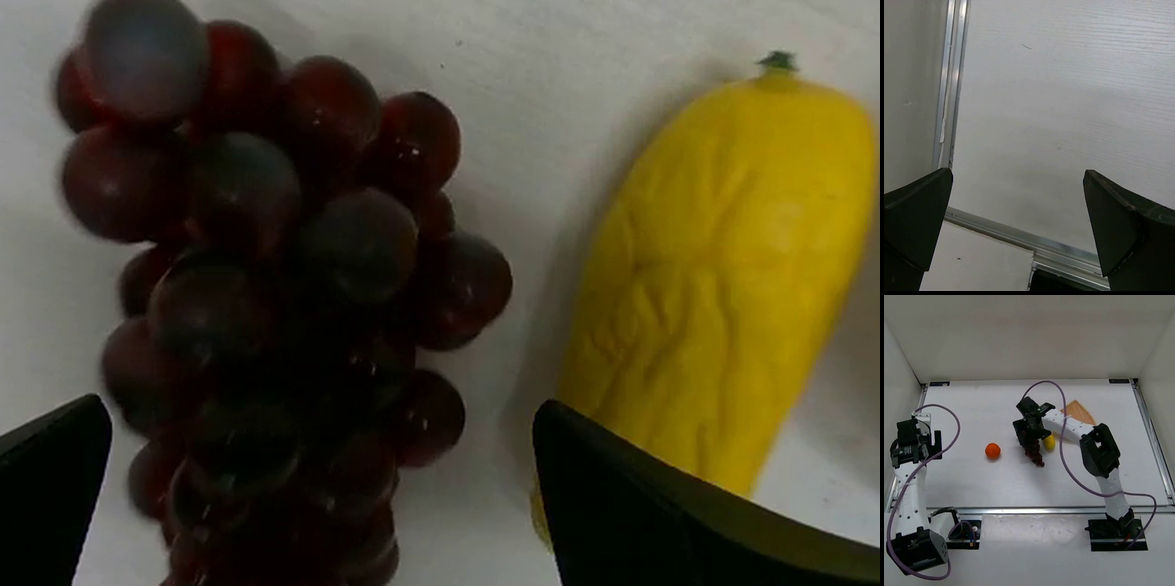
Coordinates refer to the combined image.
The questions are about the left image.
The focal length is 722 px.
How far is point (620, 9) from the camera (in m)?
0.14
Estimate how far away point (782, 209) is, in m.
0.12
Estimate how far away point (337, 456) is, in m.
0.13
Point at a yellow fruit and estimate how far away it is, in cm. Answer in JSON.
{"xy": [716, 283], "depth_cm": 13.1}
